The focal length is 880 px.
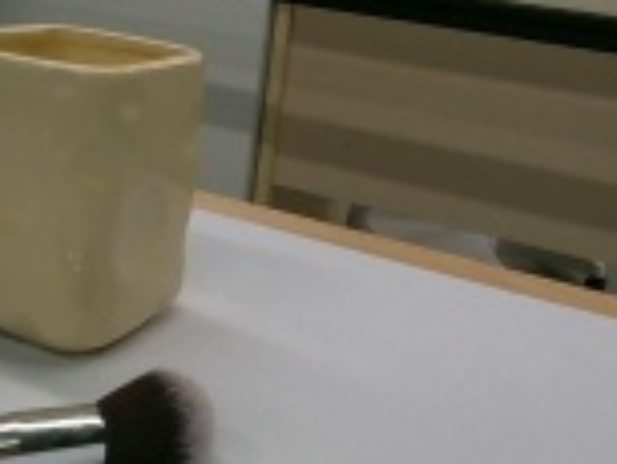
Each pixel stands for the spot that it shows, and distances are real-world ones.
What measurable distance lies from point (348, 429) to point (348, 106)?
4.281ft

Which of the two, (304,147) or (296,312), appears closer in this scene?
(296,312)

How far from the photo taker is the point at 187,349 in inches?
13.92

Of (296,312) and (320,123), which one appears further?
(320,123)

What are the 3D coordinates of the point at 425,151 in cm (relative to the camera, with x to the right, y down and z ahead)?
(19.4, -13.5, 155.4)

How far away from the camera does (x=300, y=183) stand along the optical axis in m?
1.662

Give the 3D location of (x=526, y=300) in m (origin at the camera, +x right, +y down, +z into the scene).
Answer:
(0.109, 0.036, 0.462)

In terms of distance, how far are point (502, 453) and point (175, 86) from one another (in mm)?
177

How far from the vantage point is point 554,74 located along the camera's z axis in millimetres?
1434

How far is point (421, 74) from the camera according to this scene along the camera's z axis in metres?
1.515

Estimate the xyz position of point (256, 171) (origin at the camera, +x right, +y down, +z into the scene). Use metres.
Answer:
(-0.102, -0.110, 1.645)

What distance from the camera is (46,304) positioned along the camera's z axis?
316mm

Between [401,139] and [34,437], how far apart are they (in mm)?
1352

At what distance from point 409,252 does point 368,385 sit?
22.1cm

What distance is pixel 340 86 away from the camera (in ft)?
5.171

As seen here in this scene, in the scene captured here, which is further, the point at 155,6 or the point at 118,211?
the point at 155,6

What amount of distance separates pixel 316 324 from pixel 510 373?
85 millimetres

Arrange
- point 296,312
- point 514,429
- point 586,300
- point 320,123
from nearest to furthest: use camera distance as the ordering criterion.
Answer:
point 514,429
point 296,312
point 586,300
point 320,123

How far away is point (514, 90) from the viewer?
146.6cm

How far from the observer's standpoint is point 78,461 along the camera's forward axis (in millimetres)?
258

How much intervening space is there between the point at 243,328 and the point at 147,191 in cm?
8.6

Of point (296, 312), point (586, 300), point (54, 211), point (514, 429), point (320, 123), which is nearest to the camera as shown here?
point (54, 211)

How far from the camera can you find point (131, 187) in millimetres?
312
